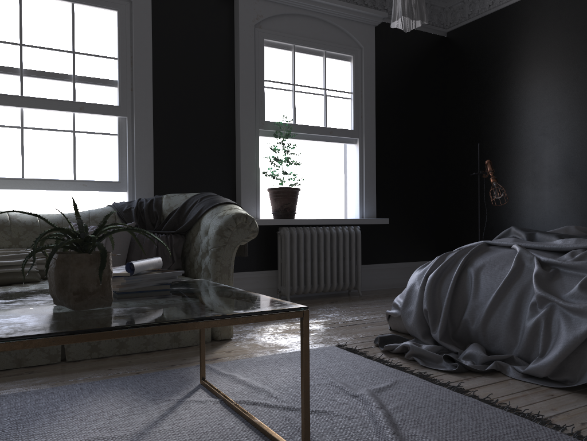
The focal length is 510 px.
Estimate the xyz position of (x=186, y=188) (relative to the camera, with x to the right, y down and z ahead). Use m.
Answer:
(-1.12, -0.44, 5.31)

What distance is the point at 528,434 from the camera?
203 centimetres

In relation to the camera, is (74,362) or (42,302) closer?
(42,302)

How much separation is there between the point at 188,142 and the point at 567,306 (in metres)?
3.90

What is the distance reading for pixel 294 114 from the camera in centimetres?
584

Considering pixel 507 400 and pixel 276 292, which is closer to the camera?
pixel 507 400

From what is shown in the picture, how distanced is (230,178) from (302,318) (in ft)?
13.0

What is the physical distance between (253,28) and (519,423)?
4.73 metres

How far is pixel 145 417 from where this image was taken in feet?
7.36

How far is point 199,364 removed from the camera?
3060 millimetres

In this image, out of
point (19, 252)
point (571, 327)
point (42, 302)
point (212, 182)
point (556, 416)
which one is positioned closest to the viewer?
point (42, 302)

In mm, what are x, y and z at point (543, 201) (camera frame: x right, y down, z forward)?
(2907, -341, 5904)

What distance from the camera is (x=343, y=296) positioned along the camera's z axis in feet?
19.7

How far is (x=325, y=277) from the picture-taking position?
19.1 feet

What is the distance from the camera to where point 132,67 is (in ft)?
16.2

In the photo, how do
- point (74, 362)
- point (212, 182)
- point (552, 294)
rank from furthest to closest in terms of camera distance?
point (212, 182) > point (74, 362) > point (552, 294)

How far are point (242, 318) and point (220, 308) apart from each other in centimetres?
13

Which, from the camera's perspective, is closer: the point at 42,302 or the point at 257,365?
the point at 42,302

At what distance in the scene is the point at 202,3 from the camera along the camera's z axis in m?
5.39

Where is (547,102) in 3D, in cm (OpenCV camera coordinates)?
(292, -147, 584)

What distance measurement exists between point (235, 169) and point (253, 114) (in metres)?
0.63

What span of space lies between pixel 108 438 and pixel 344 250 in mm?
4184

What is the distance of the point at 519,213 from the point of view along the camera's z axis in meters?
6.19
